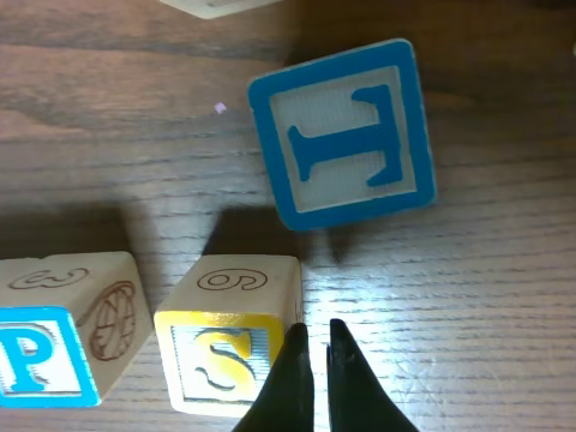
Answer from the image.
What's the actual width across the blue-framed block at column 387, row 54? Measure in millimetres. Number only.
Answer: 30
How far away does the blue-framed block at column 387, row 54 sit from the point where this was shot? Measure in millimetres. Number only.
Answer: 65
